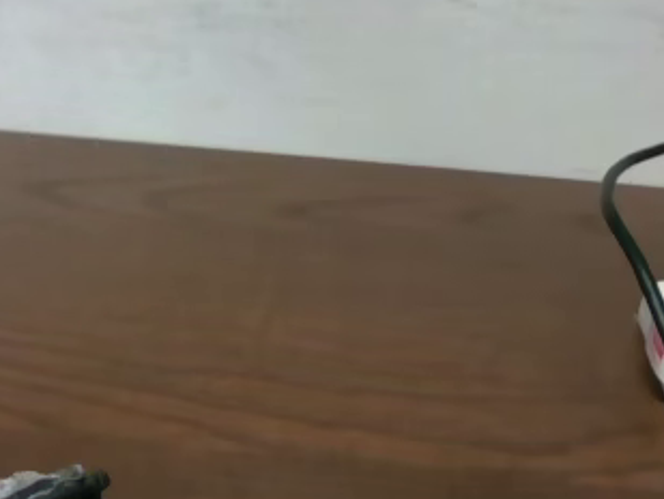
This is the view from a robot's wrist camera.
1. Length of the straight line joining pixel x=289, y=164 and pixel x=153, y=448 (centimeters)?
Around 33.6 centimeters.
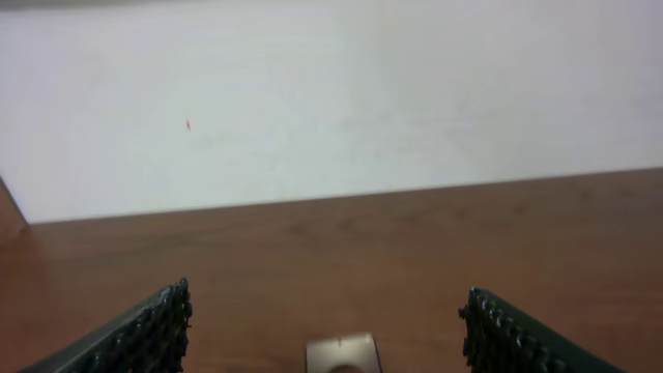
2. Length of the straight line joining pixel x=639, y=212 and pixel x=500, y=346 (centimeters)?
Around 68.4 centimeters.
